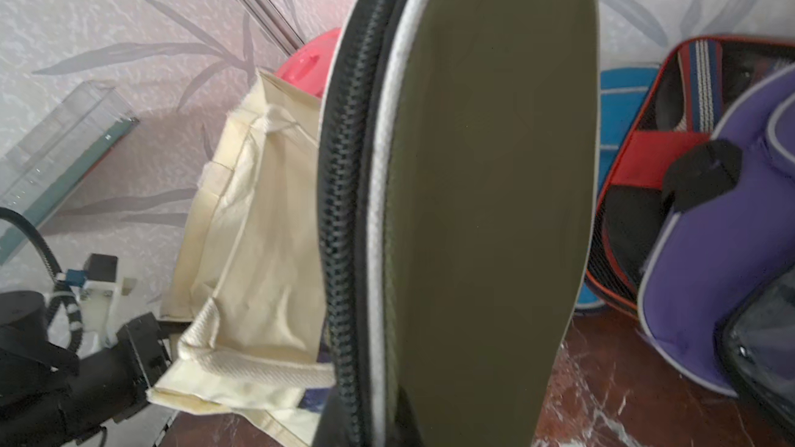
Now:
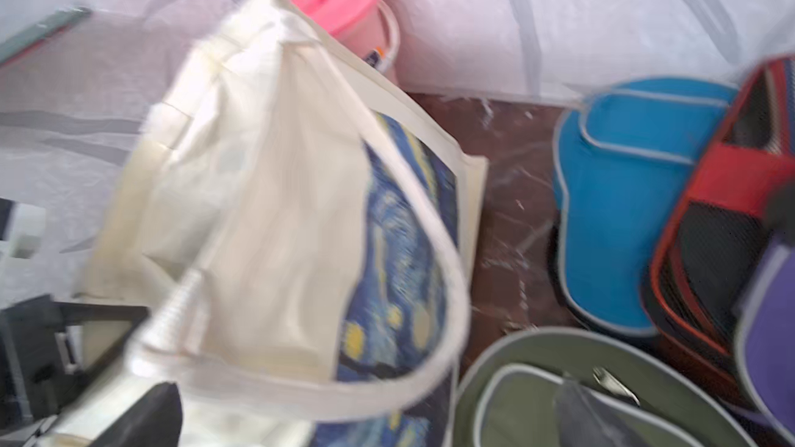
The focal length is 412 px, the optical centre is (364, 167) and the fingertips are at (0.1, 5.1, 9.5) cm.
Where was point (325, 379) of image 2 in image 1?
[308, 361]
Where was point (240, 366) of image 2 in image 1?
[244, 353]
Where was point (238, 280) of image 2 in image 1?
[239, 301]
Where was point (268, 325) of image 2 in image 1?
[264, 328]
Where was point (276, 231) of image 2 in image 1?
[263, 268]
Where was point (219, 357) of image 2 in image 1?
[229, 348]
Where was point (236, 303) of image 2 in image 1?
[238, 316]
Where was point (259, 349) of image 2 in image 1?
[258, 343]
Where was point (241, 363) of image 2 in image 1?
[245, 351]
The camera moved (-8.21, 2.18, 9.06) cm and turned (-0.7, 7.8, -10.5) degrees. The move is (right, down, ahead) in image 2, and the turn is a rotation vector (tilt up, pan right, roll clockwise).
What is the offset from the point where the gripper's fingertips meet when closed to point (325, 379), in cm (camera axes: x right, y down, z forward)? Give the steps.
In image 1: (308, 361)
Lens distortion: small
With the camera's turn undone = (308, 361) rotated by (0.7, -7.8, 10.5) degrees = (215, 342)
Parallax in x = 215 - 325 = -110 px
Pixels from centre = 215 - 364 = -149 px
Depth = (focal length × move right - pixels from centre × move ahead) / parallax = (412 × (-8.21) - (-149) × 9.06) / (-110) = (-3382.52 - (-1349.94)) / (-110) = -2032.58 / (-110) = 18.5 cm
Right of the camera ≈ -1.7 cm
Down from the camera ≈ 8.9 cm
From the fingertips = (right, down, depth) - fingertips = (-1.7, 8.9, 18.5) - (0.1, 5.1, 9.5) = (-1.8, 3.8, 9.0) cm
If I closed now, would that point be between the fingertips? no
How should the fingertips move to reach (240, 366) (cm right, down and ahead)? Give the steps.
In image 1: (244, 353)
Lens distortion: small
With the camera's turn undone = (244, 353) rotated by (0.7, -7.8, 10.5) degrees = (147, 326)
Parallax in x = 147 - 240 = -93 px
Pixels from centre = 147 - 364 = -217 px
Depth = (focal length × move right - pixels from centre × move ahead) / parallax = (412 × (-8.21) - (-217) × 9.06) / (-93) = (-3382.52 - (-1966.02)) / (-93) = -1416.5 / (-93) = 15.2 cm
Right of the camera ≈ -4.6 cm
Down from the camera ≈ 6.9 cm
From the fingertips = (right, down, depth) - fingertips = (-4.6, 6.9, 15.2) - (0.1, 5.1, 9.5) = (-4.7, 1.8, 5.7) cm
If I closed now, would that point be between the fingertips? no
